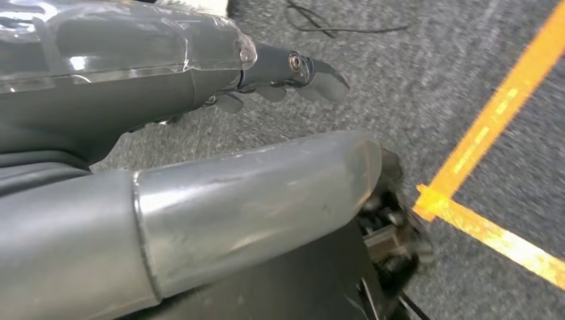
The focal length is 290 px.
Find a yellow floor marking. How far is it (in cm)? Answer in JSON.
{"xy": [542, 53], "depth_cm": 40.3}
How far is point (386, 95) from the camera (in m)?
0.50
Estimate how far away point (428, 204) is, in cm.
48.2
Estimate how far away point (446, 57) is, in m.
0.45
